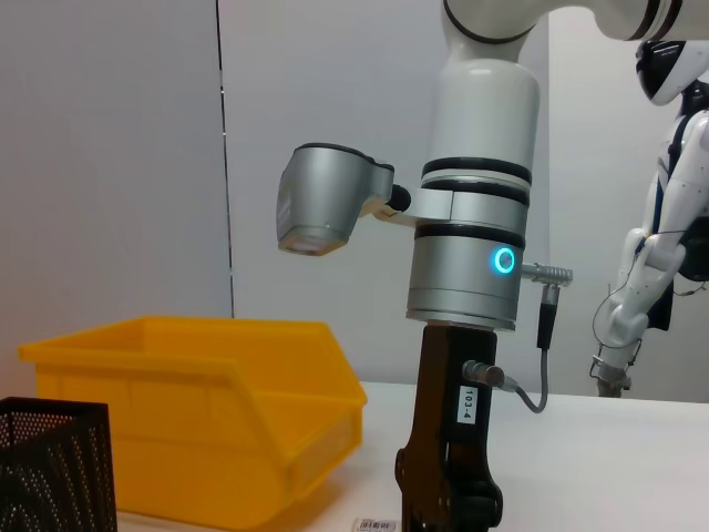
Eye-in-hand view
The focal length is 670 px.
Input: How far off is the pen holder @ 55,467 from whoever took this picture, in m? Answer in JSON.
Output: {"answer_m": 0.336}
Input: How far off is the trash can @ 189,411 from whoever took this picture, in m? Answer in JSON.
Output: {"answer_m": 0.442}
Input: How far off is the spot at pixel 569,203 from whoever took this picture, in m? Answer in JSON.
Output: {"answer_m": 2.431}
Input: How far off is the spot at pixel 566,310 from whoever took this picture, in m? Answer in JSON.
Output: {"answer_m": 2.466}
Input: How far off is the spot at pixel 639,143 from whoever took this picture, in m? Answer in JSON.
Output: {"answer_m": 2.348}
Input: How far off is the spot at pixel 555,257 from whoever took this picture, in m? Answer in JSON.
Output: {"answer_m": 2.461}
